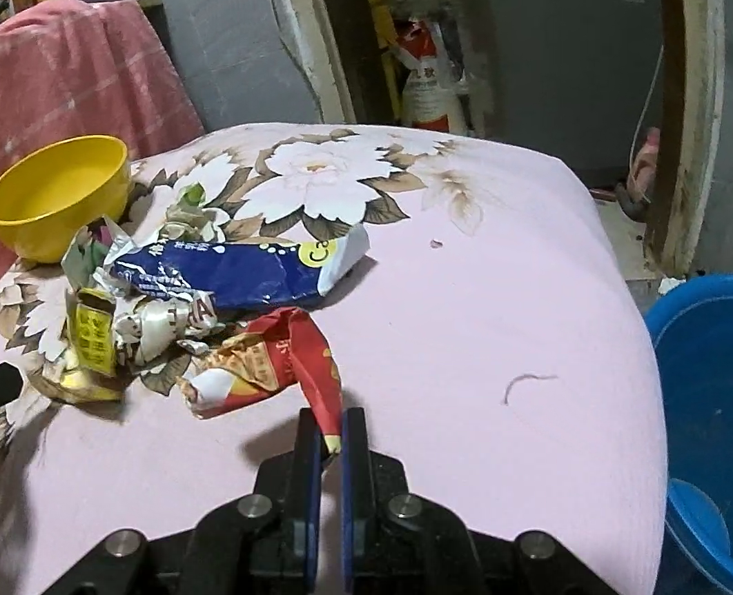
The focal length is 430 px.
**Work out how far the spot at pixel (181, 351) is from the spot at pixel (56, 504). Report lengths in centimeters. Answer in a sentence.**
Measured point to point, the spot at pixel (181, 351) and the spot at pixel (56, 504) are 10 centimeters apart.

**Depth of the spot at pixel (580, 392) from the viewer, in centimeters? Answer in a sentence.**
In camera coordinates, the spot at pixel (580, 392) has a depth of 15 centimeters.

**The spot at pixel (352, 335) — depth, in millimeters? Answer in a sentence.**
The spot at pixel (352, 335) lies at roughly 191 millimeters from the camera.

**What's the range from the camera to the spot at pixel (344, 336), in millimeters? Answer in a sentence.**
Looking through the camera, the spot at pixel (344, 336) is about 192 millimeters away.

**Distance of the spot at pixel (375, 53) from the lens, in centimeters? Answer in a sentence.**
Measured from the camera, the spot at pixel (375, 53) is 132 centimeters away.

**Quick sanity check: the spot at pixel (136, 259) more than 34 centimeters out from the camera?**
No.

